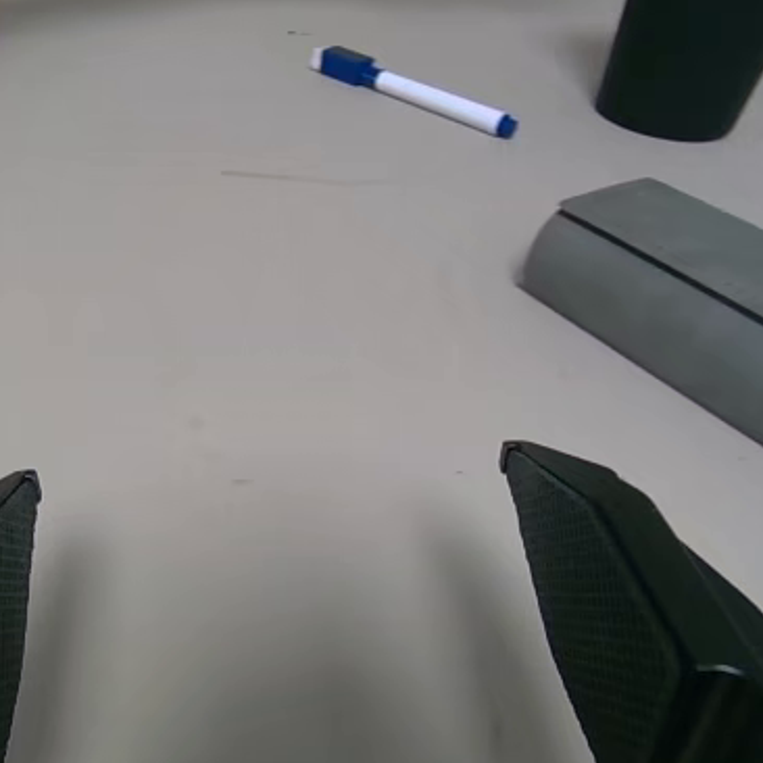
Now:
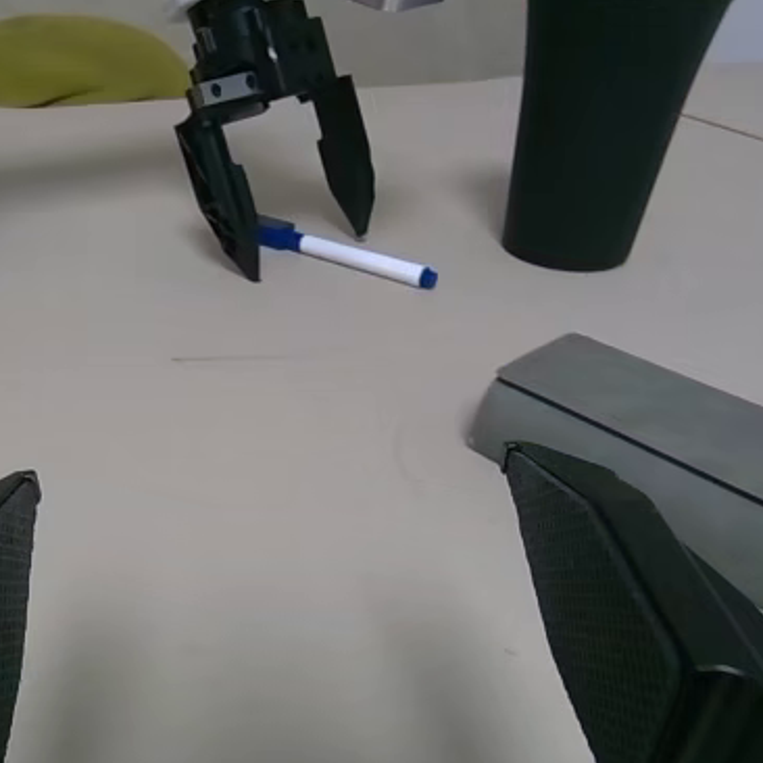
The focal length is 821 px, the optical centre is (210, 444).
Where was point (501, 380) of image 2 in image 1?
[563, 213]
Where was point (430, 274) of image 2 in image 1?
[509, 121]
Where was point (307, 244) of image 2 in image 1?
[384, 81]
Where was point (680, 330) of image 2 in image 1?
out of view
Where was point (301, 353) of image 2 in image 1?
[361, 183]
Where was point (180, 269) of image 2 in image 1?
[249, 95]
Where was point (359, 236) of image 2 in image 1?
[442, 81]
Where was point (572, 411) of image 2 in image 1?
[633, 248]
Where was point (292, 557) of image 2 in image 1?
[322, 360]
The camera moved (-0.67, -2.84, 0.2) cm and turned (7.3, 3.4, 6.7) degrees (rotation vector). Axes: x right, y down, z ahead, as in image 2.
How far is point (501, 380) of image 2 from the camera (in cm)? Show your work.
In image 1: (563, 213)
Lens distortion: small
Corrected for the turn = (563, 213) rotated by (-7.3, -3.4, -6.7) degrees = (476, 292)
Shift in y = 292 - 380 = -88 px
Pixels from centre = 292 - 444 = -152 px
Depth = (focal length * move down - pixels from centre * move ahead) / shift = (821 * (-2.84) - (-152) * 0.2) / (-88) = (-2331.64 - (-30.4)) / (-88) = -2301.24 / (-88) = 26.2 cm
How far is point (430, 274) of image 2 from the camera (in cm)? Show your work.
In image 1: (509, 121)
Lens distortion: small
Corrected for the turn = (509, 121) rotated by (-7.3, -3.4, -6.7) degrees = (413, 214)
Shift in y = 214 - 274 = -60 px
Pixels from centre = 214 - 444 = -230 px
Depth = (focal length * move down - pixels from centre * move ahead) / shift = (821 * (-2.84) - (-230) * 0.2) / (-60) = (-2331.64 - (-46)) / (-60) = -2285.64 / (-60) = 38.1 cm
